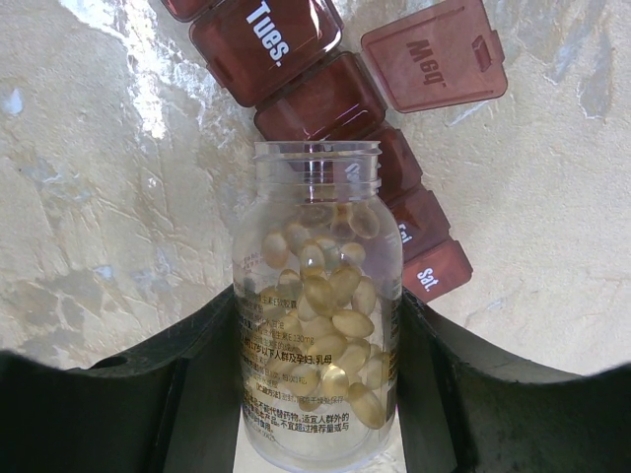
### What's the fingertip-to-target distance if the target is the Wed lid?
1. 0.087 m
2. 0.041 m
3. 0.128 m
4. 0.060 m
1

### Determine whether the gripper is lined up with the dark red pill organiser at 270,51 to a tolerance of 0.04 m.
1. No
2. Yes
1

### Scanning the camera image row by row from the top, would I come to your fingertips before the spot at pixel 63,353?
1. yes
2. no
1

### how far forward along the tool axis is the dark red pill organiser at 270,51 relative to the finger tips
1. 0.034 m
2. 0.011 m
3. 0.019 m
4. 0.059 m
1

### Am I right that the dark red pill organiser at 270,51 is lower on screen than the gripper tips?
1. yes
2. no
2

